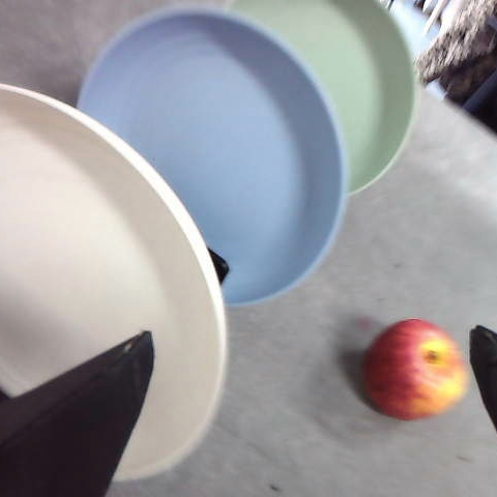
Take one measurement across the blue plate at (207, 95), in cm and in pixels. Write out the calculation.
True size ≈ 19.0 cm
Edge pixels: (140, 19), (321, 257)
Apparent size = √((321 - 140)² + (257 - 19)²) = 299 px
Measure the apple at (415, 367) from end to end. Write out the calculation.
True size ≈ 8.0 cm
Edge pixels: (364, 385), (459, 353)
Apparent size = √((459 - 364)² + (385 - 353)²) = 100 px
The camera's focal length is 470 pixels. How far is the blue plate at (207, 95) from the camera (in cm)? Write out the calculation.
Depth = focal length · true size / apparent size = 470 · 19.0 / 299 = 29.9 cm
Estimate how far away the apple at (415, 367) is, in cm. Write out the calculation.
Depth = focal length · true size / apparent size = 470 · 8.0 / 100 = 37.6 cm
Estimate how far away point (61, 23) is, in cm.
49.4
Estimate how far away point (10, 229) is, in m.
0.249
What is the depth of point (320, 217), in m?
0.314
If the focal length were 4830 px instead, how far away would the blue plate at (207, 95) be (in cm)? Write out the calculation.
Depth = focal length · true size / apparent size = 4830 · 19.0 / 299 = 306.9 cm
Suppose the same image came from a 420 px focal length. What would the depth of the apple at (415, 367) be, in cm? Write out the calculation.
Depth = focal length · true size / apparent size = 420 · 8.0 / 100 = 33.6 cm
